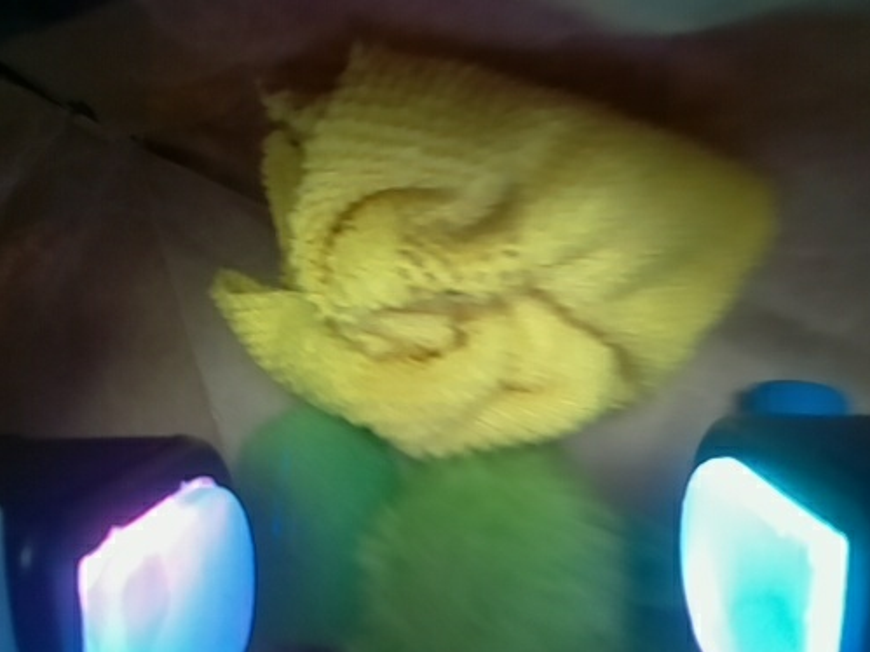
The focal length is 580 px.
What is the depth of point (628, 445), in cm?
10.9
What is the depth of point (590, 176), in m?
0.073
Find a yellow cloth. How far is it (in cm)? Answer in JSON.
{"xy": [511, 255], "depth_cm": 7.1}
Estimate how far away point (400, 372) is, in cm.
7.8
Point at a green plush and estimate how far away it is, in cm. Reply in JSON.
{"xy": [492, 560], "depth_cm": 7.4}
